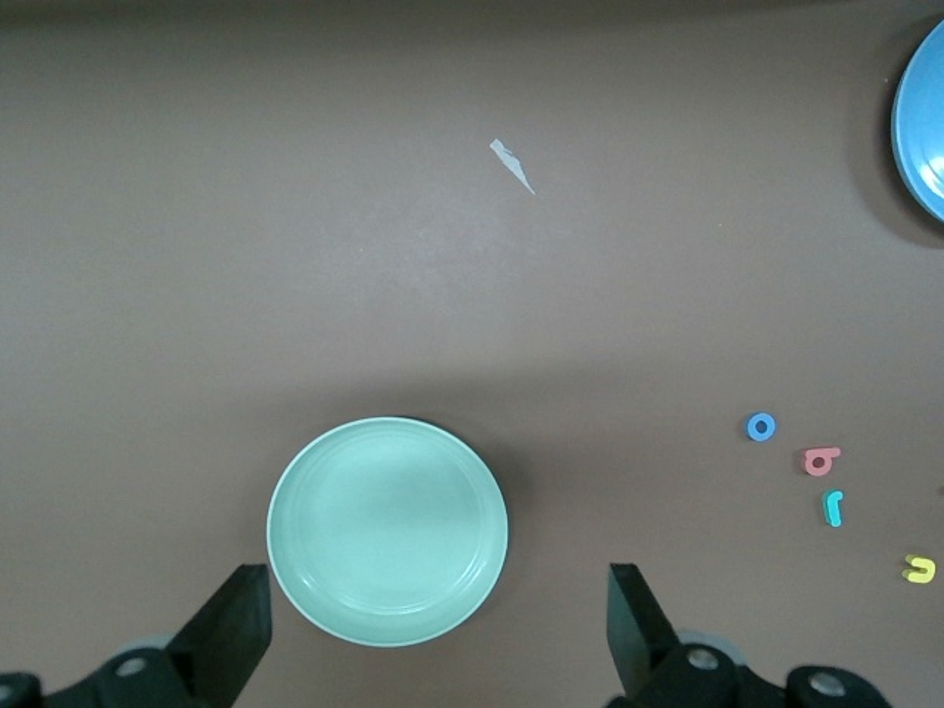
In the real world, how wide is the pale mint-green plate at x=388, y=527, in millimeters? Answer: 198 millimeters
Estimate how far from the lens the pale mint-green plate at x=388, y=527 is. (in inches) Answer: 19.4 inches
